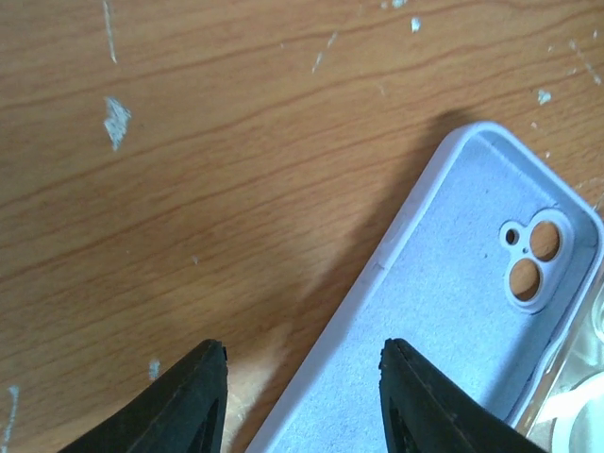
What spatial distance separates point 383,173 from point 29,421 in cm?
12.6

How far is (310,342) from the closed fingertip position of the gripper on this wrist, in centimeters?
2.5

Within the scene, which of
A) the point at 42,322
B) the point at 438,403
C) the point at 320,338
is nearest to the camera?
the point at 438,403

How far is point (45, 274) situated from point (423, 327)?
118 millimetres

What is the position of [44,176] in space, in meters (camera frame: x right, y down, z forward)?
(-0.068, -0.014, 0.097)

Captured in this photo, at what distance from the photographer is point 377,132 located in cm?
12.2

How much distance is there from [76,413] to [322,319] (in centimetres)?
7.6

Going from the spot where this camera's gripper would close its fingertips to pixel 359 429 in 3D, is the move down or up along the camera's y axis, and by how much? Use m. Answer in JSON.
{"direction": "down", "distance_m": 0.034}

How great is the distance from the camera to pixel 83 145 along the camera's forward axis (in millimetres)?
100

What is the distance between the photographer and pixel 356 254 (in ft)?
0.402

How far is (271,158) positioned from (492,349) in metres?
0.107

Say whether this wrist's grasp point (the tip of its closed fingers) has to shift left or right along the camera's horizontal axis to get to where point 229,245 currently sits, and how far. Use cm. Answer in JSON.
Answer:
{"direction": "left", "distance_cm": 2.2}

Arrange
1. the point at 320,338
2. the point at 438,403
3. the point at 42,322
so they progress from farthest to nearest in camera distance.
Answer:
the point at 320,338, the point at 42,322, the point at 438,403

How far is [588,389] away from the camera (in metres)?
0.139

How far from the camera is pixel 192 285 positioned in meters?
0.109

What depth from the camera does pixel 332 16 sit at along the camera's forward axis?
11.6 centimetres

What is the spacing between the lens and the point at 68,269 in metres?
0.100

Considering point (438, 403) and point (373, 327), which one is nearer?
point (438, 403)

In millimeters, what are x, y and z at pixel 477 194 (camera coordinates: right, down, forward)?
(64, -12, 132)

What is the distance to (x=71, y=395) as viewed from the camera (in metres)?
0.102

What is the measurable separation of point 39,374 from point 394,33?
14.8 cm

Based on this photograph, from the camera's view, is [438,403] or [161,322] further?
[161,322]

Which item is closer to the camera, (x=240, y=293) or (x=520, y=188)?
(x=240, y=293)

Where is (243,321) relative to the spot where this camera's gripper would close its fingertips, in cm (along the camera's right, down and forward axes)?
(-1.8, -0.6, 1.9)

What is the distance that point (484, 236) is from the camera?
0.134 metres

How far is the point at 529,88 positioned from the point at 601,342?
100 mm

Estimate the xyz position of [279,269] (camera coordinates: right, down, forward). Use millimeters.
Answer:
(-6, 13, 116)
